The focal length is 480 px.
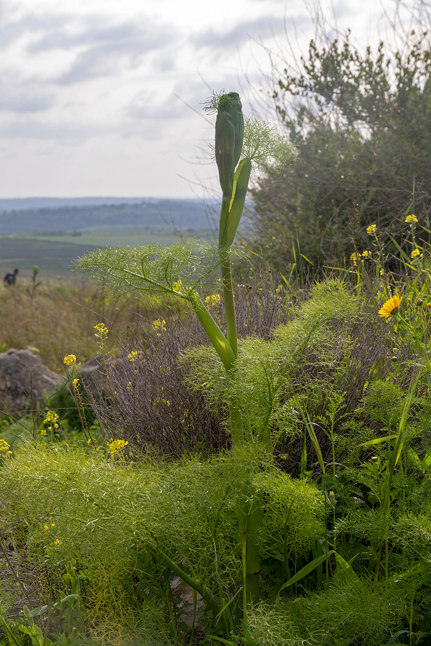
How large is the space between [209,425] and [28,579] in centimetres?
96

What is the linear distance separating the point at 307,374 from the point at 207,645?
3.31 ft

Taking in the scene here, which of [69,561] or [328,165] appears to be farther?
[328,165]

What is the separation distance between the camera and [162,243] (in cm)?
171

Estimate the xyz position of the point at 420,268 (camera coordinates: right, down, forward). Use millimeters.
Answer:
(1218, -325, 2861)

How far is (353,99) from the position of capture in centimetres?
705

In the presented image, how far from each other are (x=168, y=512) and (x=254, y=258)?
3.80 metres

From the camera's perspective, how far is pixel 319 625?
140cm

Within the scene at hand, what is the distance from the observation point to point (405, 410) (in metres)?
1.45

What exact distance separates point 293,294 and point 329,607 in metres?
1.73

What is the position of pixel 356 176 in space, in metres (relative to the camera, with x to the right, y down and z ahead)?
(1.80, -1.87, 6.14)

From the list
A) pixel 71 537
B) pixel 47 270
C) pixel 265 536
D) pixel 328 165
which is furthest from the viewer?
pixel 47 270

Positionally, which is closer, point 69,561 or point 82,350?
point 69,561

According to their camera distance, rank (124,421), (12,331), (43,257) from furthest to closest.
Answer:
(43,257)
(12,331)
(124,421)

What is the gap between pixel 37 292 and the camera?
12.1 m

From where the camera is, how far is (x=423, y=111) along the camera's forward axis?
6.46 metres

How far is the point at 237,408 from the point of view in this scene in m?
1.51

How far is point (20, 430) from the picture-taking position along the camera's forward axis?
4.08 meters

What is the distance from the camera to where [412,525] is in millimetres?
1369

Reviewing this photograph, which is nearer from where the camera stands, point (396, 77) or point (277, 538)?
point (277, 538)

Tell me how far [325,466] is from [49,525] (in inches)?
43.6

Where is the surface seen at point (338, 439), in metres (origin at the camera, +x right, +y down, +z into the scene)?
(0.44, 0.42, 1.73)

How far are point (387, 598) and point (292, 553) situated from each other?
0.56 metres
